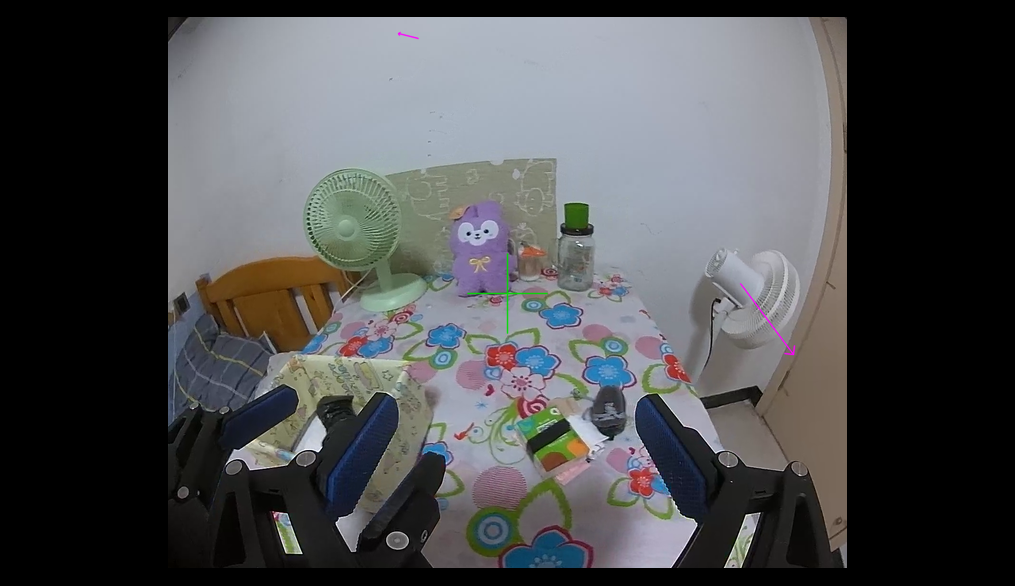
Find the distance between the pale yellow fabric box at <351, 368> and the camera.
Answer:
324 millimeters
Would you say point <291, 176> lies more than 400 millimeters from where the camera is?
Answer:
yes
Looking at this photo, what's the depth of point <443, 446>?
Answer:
315 millimeters
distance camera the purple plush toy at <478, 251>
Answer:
635 millimeters
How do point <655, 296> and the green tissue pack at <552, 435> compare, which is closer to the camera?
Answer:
the green tissue pack at <552, 435>
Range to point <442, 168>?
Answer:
667 millimeters
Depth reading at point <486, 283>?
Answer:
643 millimeters
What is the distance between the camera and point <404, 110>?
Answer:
593 millimeters
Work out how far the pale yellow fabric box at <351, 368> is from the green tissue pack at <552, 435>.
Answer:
254 millimeters
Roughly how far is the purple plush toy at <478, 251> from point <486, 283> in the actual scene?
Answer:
72 millimeters
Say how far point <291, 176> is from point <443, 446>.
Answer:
847 millimeters
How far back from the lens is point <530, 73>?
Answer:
551 millimeters
